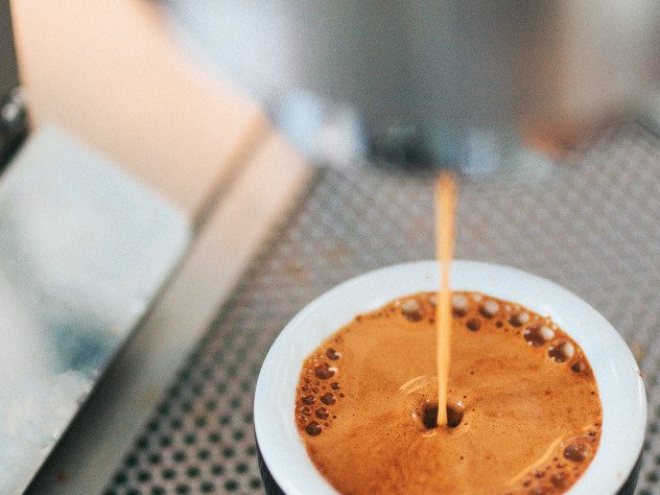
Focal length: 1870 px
Prompt: Work out how far the stream of espresso located at column 445, row 293 is from the camera's viewpoint. (in mm) Tell me briefly.
Response: Depth: 328 mm.

